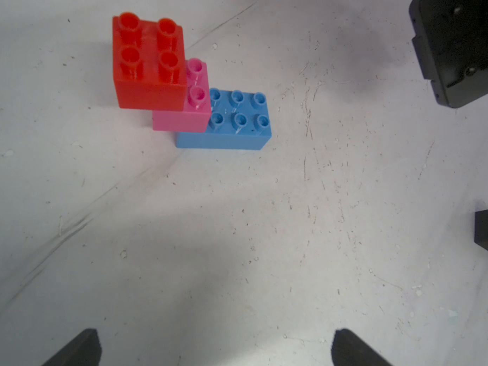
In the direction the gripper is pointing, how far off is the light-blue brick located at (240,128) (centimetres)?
9.5cm

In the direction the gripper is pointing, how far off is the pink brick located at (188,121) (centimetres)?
7.8cm

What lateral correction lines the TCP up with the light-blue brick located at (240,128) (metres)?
Right: 0.014m

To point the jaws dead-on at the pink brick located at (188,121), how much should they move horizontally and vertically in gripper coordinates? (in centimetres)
Left: 1.7cm, up: 6.9cm

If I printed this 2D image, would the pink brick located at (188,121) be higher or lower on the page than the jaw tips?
Higher

